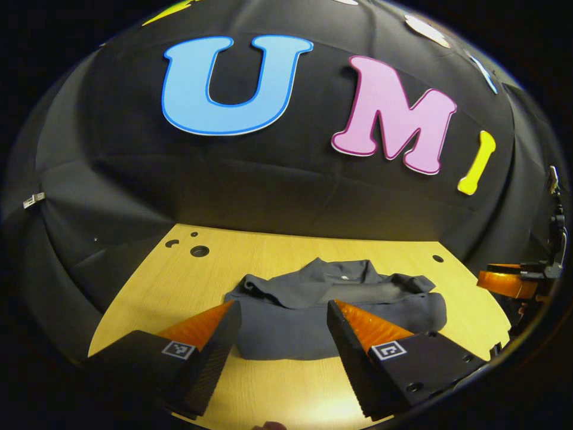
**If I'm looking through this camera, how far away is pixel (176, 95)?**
Approx. 0.248 metres

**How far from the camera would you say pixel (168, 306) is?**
Approx. 0.294 metres

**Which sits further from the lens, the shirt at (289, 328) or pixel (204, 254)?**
Pixel (204, 254)

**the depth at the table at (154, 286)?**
Approx. 0.328 metres

